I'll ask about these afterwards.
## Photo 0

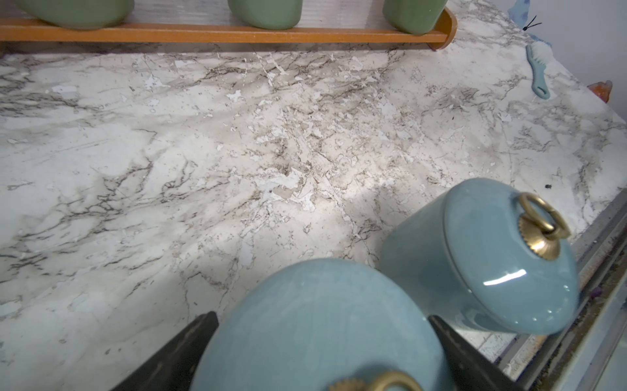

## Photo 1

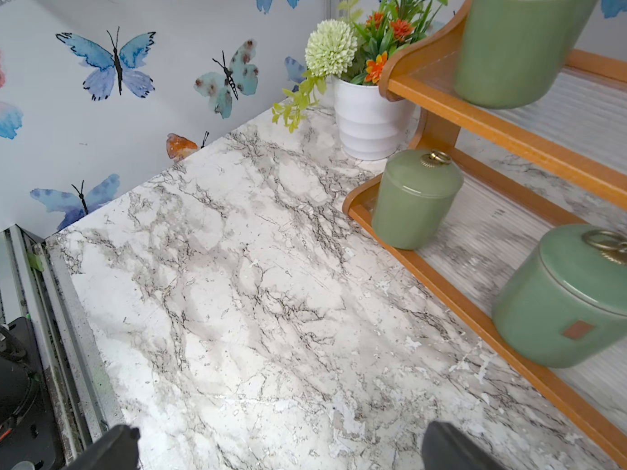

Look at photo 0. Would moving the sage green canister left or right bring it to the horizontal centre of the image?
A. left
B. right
A
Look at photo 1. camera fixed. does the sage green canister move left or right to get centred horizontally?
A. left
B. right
A
